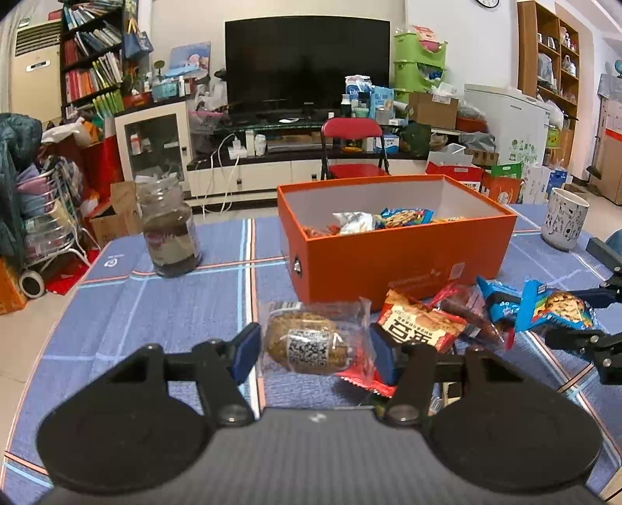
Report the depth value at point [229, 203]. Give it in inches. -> 60.1 in.
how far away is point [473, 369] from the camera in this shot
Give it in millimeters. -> 79 mm.
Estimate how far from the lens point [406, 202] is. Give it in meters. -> 0.451 m.
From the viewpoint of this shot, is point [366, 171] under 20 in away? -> No.
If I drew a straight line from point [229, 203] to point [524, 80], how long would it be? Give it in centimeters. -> 267.3 cm.
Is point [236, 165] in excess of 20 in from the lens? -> Yes.
